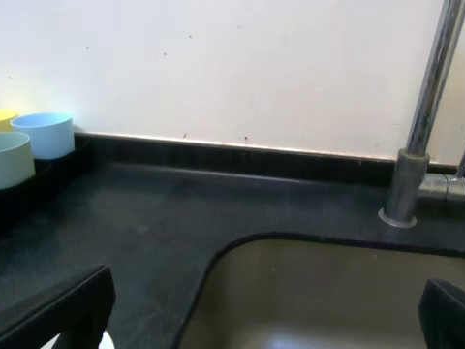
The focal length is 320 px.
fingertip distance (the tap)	12.9 in.
